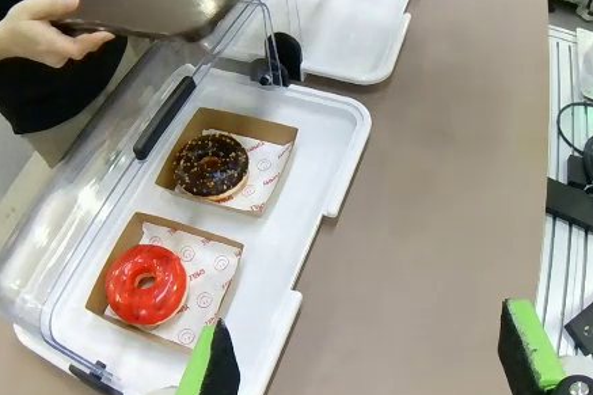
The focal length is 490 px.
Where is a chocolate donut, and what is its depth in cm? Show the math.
Location: (211, 163)
Edges: (174, 164), (247, 164)
Apparent size = 247 - 174 = 73 px
Physical size: about 9.3 cm
Distance = focal length * physical size / apparent size = 490 * 9.3 / 73 = 62.4 cm
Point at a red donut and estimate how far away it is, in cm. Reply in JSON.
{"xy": [148, 284], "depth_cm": 50.8}
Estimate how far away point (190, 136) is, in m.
0.629
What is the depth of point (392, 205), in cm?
59.1
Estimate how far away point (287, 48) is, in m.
0.665
